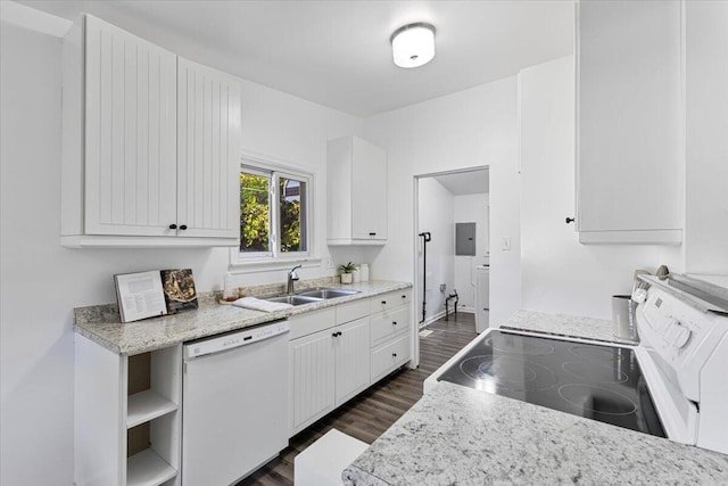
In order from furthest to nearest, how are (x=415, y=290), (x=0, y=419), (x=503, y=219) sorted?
(x=415, y=290) > (x=503, y=219) > (x=0, y=419)

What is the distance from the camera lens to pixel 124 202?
158 centimetres

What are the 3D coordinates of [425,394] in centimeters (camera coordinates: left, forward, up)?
(-18, 92, -44)

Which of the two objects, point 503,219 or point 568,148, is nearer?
point 568,148

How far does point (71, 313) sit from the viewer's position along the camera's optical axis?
1.70m

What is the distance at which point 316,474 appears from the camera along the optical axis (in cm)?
112

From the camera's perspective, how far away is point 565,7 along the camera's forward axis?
1.80 metres

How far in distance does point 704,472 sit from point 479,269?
4256mm

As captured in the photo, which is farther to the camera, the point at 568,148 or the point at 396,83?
the point at 396,83

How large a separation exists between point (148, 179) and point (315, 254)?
5.39ft

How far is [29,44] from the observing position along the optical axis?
5.27 feet

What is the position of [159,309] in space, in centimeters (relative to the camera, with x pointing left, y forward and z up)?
(117, 181, -38)

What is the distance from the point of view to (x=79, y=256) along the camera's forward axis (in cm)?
173

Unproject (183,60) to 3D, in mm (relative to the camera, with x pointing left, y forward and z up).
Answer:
(1031, 1815, 1041)

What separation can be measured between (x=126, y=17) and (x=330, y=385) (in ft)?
8.64

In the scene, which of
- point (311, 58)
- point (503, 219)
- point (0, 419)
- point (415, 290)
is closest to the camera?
point (0, 419)

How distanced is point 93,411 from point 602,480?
2.01 metres

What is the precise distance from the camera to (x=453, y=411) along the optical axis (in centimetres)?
80

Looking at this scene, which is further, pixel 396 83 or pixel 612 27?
pixel 396 83

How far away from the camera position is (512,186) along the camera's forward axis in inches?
108

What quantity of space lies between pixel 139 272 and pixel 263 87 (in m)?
1.77

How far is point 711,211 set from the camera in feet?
3.16

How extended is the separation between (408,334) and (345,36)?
2668 mm
